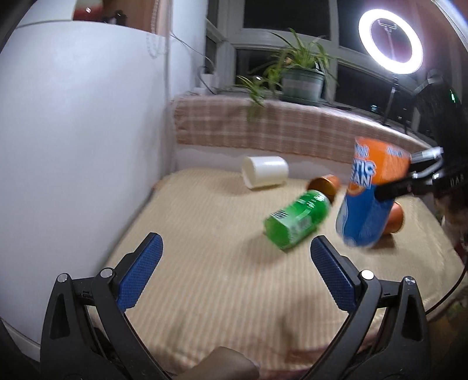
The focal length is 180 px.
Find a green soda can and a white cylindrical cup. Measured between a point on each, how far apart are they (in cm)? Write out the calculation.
Green soda can: at (290, 224), depth ≈ 24.9 cm
White cylindrical cup: at (260, 172), depth ≈ 38.5 cm
Difference across the image ≈ 8.9 cm
Depth difference = 38.5 − 24.9 = 13.6 cm
Straight-line distance = √(difference across the image² + depth difference²) = √(8.9² + 13.6²) = 16.3 cm
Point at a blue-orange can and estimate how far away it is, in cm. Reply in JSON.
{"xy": [379, 162], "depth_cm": 13.4}
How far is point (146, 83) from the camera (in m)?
0.34
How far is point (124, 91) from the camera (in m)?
0.28
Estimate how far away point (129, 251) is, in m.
0.25
